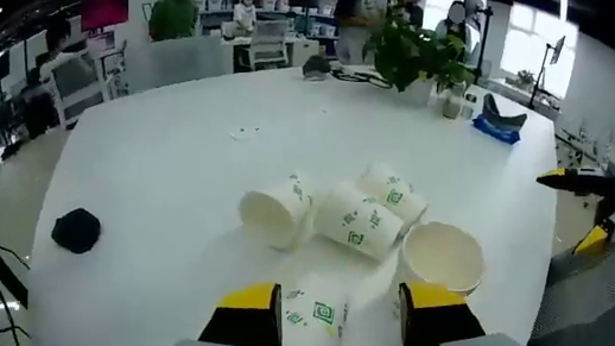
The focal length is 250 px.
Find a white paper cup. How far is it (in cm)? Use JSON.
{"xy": [271, 214], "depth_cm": 25.0}
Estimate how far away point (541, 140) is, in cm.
81.5
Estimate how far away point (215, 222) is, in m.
0.284
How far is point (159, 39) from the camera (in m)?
1.553
